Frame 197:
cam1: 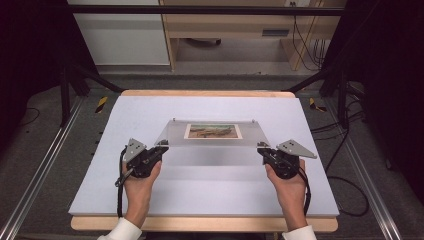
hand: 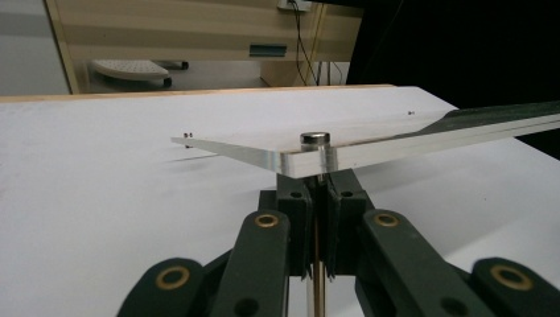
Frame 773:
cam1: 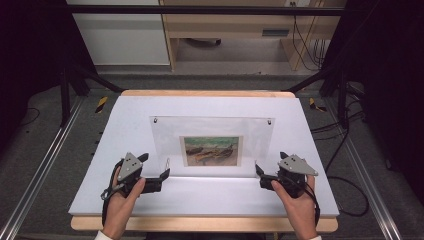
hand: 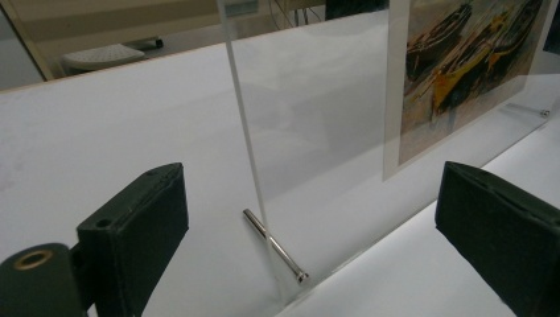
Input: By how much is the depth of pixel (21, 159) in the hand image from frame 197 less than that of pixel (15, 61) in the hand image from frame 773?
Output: 78.0 centimeters
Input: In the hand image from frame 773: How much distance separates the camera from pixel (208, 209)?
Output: 21.1 centimeters
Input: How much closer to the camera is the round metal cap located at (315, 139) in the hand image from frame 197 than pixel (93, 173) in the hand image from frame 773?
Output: 14.2 centimeters
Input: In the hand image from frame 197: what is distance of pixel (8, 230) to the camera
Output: 19.9 centimeters
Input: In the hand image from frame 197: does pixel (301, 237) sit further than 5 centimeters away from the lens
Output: Yes
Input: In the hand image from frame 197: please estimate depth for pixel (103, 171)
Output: 26.0 centimeters
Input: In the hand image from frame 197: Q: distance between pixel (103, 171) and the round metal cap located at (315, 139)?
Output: 23.8 centimeters
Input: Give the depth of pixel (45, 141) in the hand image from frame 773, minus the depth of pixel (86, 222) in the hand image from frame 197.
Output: 5.8 centimeters
